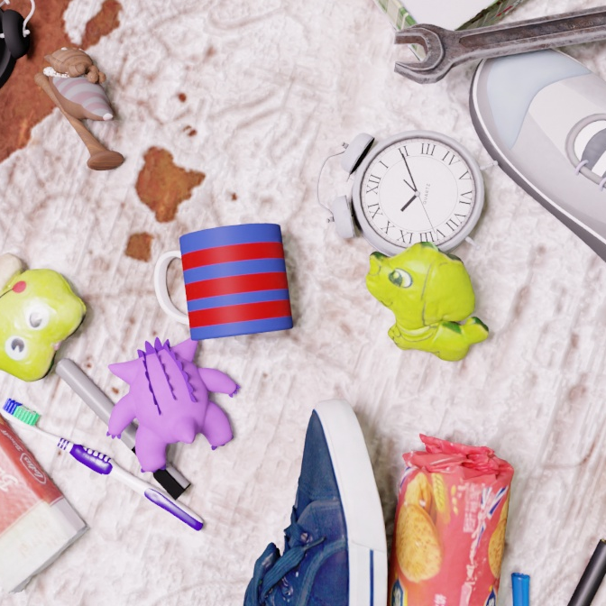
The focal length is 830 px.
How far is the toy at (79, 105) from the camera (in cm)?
64.7
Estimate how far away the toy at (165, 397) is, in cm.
61.6
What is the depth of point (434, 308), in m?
0.563
